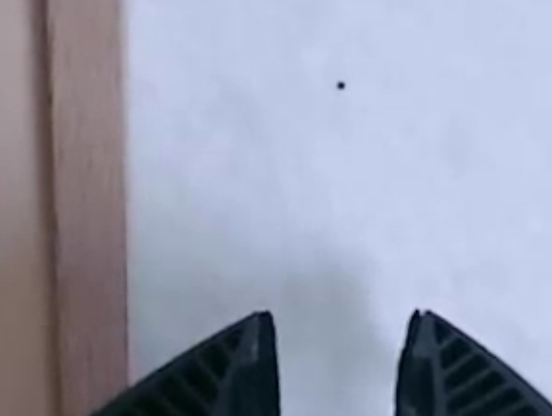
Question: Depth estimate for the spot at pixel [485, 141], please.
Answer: 135 millimeters or so.

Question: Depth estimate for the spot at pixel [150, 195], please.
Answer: 133 millimeters or so.

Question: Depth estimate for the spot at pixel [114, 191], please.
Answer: 130 millimeters or so.

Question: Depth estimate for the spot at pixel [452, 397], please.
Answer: 106 millimeters or so.

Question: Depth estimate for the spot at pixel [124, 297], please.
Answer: 130 millimeters or so.

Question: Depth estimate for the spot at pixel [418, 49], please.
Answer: 133 millimeters or so.

